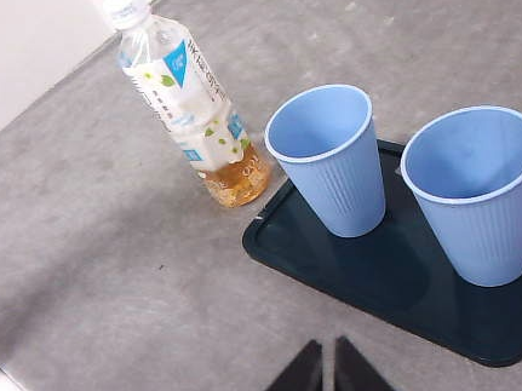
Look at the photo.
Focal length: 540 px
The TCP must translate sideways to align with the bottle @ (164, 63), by 124 mm to the left.
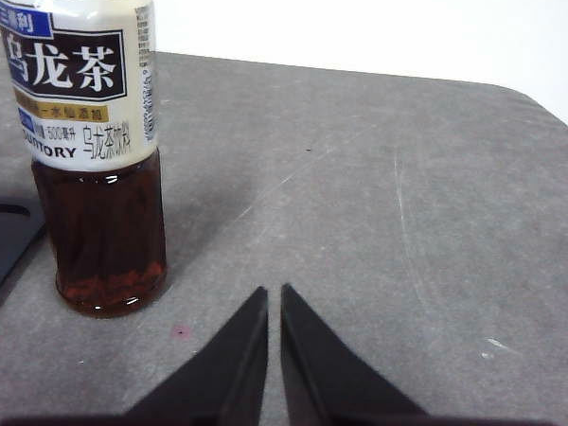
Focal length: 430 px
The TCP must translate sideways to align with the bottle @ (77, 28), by 67 mm to the left.
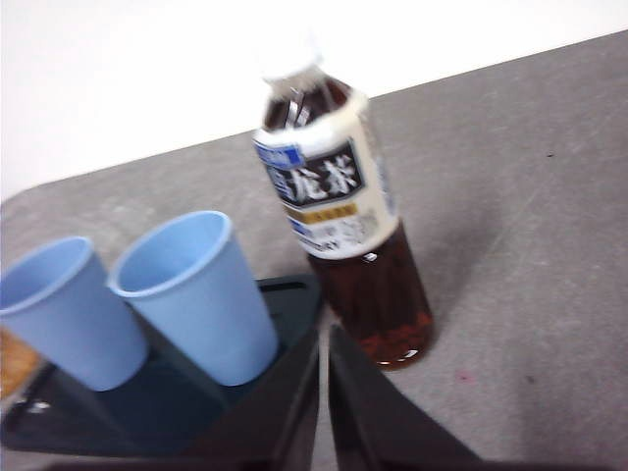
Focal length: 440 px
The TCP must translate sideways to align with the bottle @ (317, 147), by 3 mm to the left.
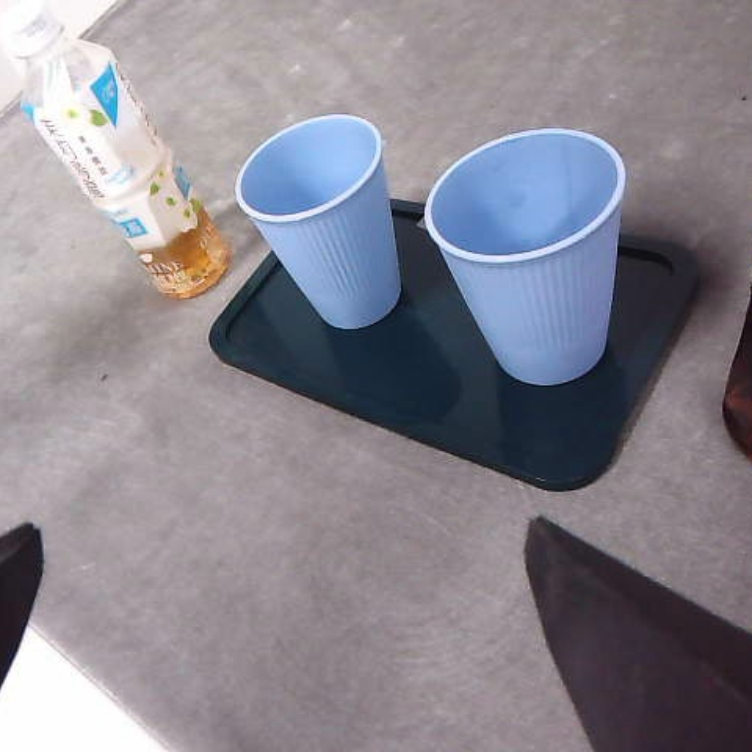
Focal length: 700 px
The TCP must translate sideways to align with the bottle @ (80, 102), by 115 mm to the left.
